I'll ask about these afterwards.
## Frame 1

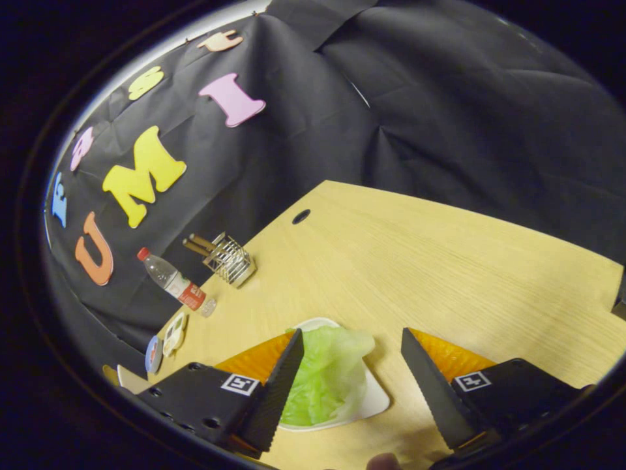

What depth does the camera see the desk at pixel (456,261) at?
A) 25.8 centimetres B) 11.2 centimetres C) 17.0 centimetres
C

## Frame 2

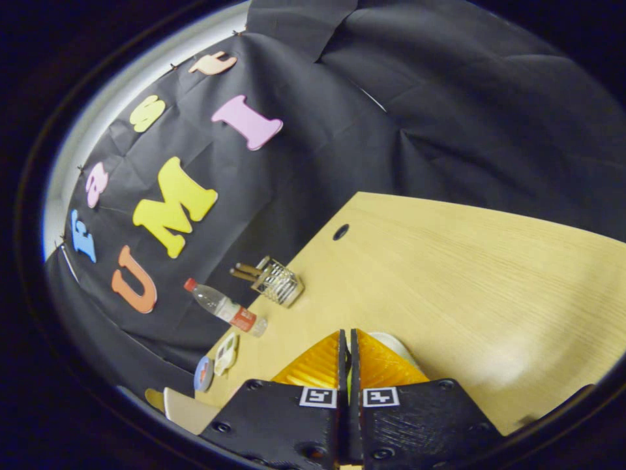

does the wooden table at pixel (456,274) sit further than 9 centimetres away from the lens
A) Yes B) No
A

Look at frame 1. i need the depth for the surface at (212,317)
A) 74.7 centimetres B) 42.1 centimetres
B

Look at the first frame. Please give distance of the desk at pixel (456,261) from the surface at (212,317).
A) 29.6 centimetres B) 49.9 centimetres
B

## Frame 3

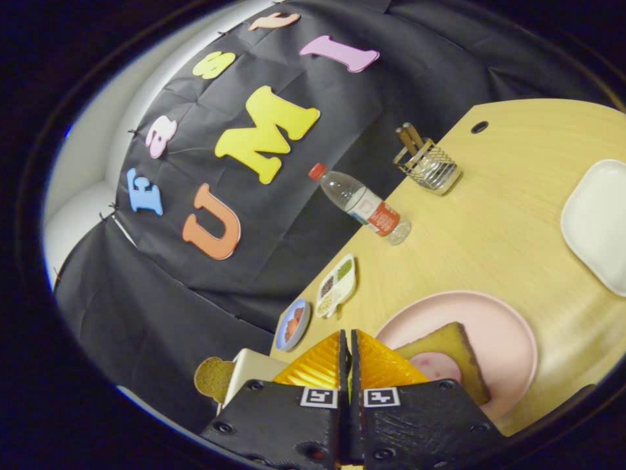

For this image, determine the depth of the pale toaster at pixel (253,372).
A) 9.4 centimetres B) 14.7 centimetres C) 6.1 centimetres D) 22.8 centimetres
D

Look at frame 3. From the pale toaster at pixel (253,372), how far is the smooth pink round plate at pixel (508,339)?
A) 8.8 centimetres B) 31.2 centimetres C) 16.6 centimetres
B

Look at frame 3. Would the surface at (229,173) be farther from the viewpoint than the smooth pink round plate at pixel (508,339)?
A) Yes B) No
A

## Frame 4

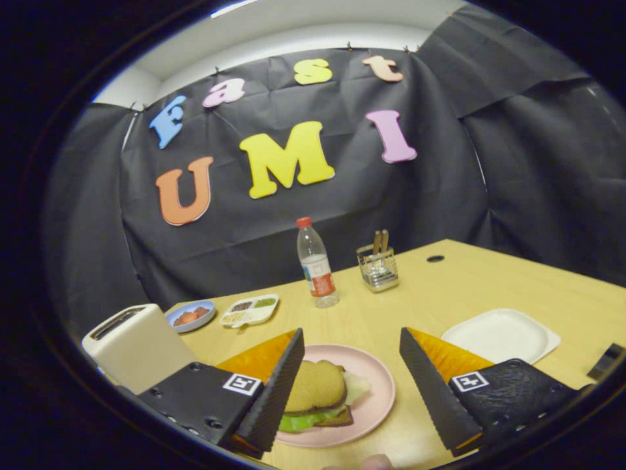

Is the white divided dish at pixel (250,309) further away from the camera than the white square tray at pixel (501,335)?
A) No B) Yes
B

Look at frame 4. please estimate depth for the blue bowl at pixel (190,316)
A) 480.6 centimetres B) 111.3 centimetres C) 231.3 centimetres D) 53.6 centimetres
D

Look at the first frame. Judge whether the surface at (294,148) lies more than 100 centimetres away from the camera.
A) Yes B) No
B

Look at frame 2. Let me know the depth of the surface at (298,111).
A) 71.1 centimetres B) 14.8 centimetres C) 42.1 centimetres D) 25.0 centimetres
A

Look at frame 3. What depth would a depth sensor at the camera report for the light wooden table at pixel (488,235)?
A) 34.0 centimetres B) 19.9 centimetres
B

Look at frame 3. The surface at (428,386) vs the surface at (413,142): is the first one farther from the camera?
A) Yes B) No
B

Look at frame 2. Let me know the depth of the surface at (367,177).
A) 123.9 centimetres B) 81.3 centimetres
B

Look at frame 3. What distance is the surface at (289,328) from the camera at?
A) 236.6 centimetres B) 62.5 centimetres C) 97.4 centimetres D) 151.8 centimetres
B

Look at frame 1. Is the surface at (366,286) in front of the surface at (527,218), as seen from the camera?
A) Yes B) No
A

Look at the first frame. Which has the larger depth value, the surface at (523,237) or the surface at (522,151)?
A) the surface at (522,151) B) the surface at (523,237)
A

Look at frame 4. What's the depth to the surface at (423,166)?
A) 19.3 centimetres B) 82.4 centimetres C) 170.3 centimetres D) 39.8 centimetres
B

